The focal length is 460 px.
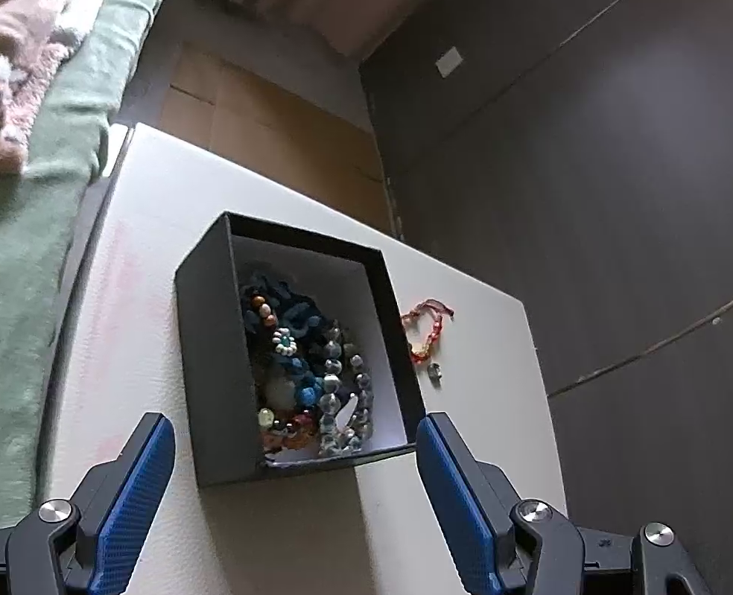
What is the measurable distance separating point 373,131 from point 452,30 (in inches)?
17.58

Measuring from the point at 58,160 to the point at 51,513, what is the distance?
0.741 feet

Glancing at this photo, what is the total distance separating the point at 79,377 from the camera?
169 millimetres

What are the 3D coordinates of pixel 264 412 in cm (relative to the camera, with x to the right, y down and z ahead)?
(-4.4, 5.1, 19.5)

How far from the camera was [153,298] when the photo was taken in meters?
0.214

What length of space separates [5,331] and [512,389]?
0.405m

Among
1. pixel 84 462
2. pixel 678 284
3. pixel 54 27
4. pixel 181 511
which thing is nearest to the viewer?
pixel 84 462

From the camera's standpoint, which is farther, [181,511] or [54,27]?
[54,27]

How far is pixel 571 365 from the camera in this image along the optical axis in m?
0.793

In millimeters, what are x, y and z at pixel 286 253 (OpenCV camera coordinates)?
(-42, -23, 236)

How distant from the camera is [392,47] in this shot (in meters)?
1.518

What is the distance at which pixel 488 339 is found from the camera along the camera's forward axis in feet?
1.413

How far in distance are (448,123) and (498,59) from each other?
0.798ft

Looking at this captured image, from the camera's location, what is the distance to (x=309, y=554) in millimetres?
209

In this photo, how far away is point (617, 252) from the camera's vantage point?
30.54 inches

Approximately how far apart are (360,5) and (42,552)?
169.9 centimetres

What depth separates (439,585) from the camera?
0.838ft

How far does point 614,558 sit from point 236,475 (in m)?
0.138

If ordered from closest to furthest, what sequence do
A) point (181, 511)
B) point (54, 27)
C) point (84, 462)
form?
point (84, 462) < point (181, 511) < point (54, 27)

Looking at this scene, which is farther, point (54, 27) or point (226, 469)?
point (54, 27)

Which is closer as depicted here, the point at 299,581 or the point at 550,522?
the point at 550,522

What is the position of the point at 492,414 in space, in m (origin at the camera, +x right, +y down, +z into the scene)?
(0.111, 0.100, 0.380)

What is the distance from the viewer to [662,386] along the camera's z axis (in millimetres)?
647
